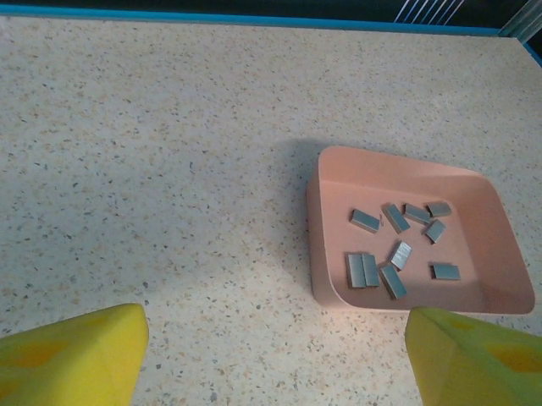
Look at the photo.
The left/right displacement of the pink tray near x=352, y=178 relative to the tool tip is 7cm to the right.
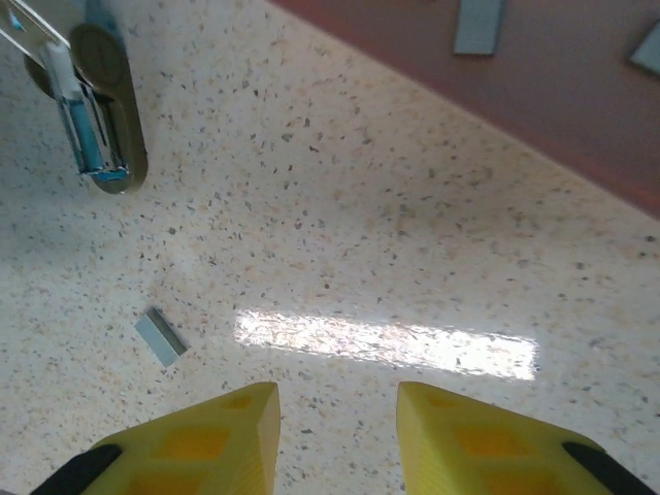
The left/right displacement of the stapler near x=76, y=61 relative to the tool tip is 10cm to the left.
